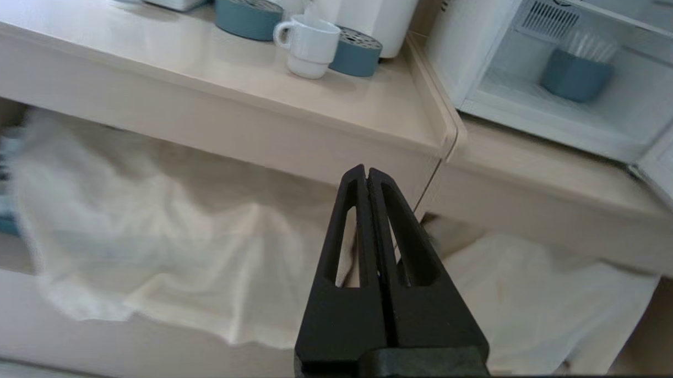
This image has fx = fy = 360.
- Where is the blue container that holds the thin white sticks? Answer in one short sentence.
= It is inside the open white cabinet on the right.
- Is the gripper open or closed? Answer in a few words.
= It is closed.
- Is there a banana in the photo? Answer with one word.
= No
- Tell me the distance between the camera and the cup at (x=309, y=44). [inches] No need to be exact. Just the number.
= 20
